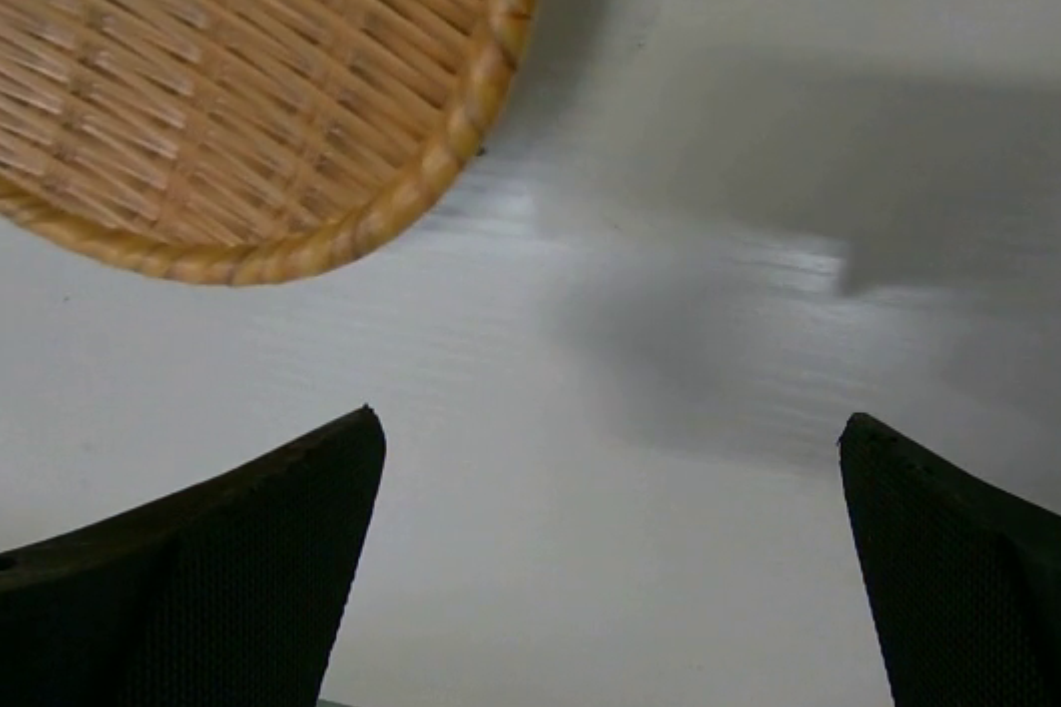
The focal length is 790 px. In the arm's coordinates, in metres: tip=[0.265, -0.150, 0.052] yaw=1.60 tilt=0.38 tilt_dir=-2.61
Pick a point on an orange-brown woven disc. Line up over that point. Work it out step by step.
Orange-brown woven disc: at (251, 53)
Where the gripper would land: (652, 313)
Gap right in the image ≈ -0.076 m
Gap up in the image ≈ 0.061 m
Image right, in the arm's axes = (cos(yaw), sin(yaw)) = (cos(1.60), sin(1.60)) = (-0.029, 1.000)
Image up, in the arm's axes = (-sin(yaw), cos(yaw)) = (-1.000, -0.029)
Move = gap right × image right + gap up × image up = -0.076 × (-0.029, 1.000) + 0.061 × (-1.000, -0.029) = (-0.059, -0.078) m
New position = tip + move = (0.265, -0.150) + (-0.059, -0.078) = (0.206, -0.228) m
Length of the move = √((-0.059)² + (-0.078)²) = 0.098 m
Lined up before moving (within 0.02 m)? 0.098 ≥ 0.02, so no
